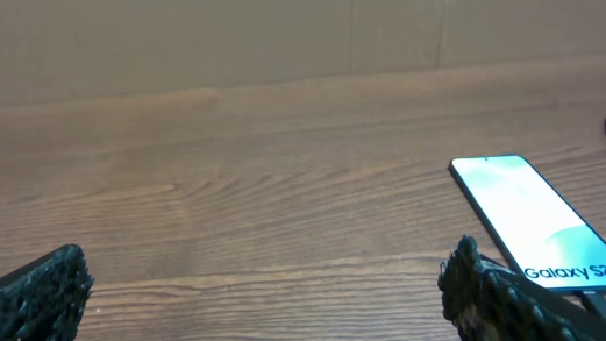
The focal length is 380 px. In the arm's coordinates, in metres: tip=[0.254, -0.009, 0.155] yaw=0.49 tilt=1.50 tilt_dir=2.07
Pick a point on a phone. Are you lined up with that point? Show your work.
Phone: at (555, 249)
Going straight down, the gripper lands: below the image
Gap right in the image ~ 0.206 m
Gap up in the image ~ 0.137 m
Image right, in the arm's axes = (cos(yaw), sin(yaw)) = (cos(0.49), sin(0.49)) = (0.882, 0.471)
Image up, in the arm's axes = (-sin(yaw), cos(yaw)) = (-0.471, 0.882)
Move = gap right * image right + gap up * image up = 0.206 * (0.882, 0.471) + 0.137 * (-0.471, 0.882) = (0.117, 0.218) m
Target = tip + move = (0.254, -0.009) + (0.117, 0.218) = (0.371, 0.209) m
Length of the move = sqrt(0.117**2 + 0.218**2) = 0.247 m
Lined up (within 0.02 m)? 0.247 >= 0.02, so no
